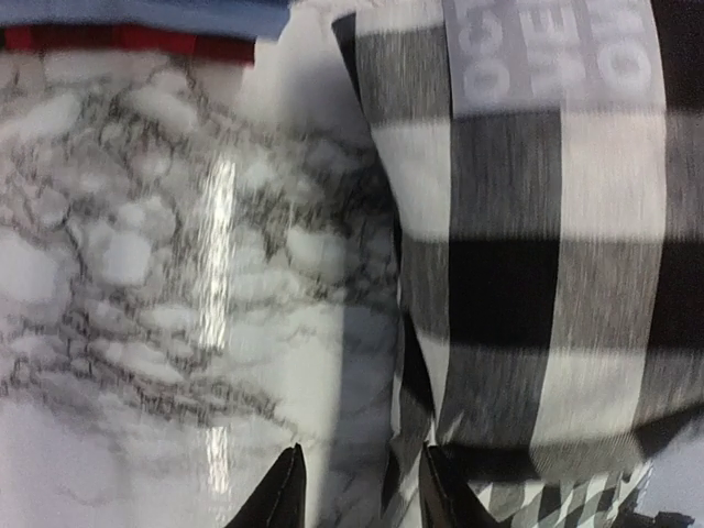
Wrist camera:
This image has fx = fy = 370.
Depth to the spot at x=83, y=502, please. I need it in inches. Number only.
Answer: 4.3
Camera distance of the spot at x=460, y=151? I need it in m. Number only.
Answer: 0.114
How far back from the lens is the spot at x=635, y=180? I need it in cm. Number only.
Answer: 9.3
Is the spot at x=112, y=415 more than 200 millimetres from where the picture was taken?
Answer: No.
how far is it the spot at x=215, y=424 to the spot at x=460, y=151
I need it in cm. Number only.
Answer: 14.5
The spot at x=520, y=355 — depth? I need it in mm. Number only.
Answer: 114
